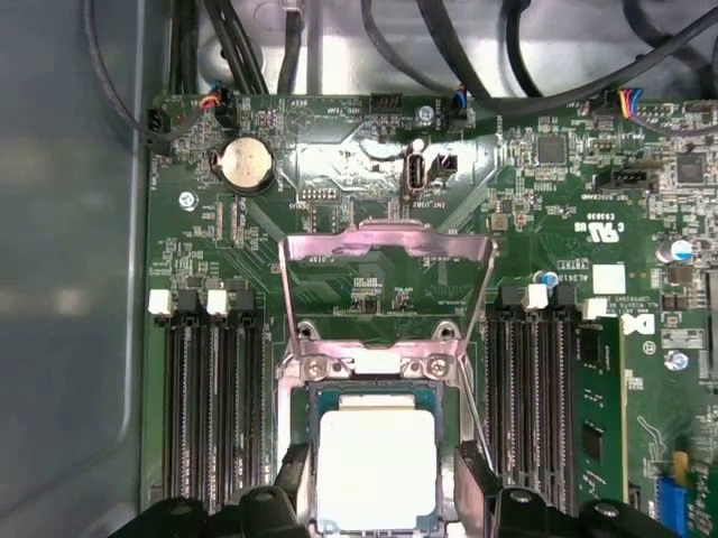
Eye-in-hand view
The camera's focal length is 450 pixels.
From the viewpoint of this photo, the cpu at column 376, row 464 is 162 mm away.
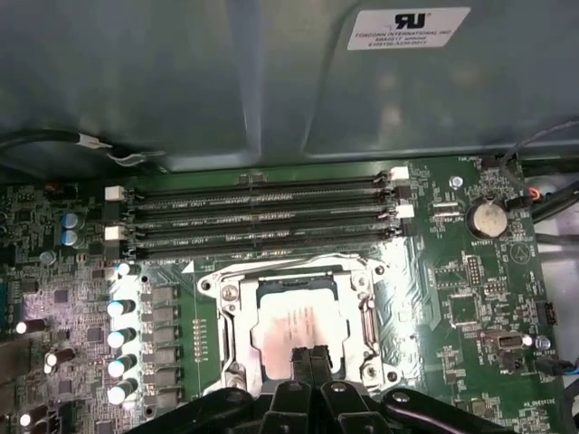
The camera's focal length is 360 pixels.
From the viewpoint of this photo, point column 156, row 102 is 132 mm away.
